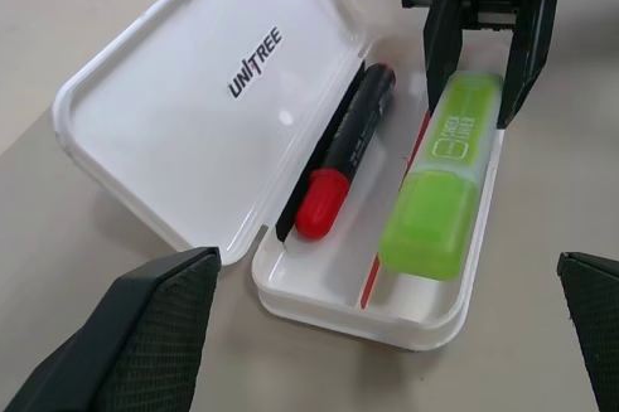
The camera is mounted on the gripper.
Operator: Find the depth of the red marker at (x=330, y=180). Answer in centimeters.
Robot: 23.3 cm
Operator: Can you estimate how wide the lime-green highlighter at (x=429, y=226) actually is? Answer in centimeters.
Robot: 2.8 cm
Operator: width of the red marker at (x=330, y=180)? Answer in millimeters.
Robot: 16 mm
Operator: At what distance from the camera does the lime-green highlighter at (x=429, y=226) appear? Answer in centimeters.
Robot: 17.6 cm
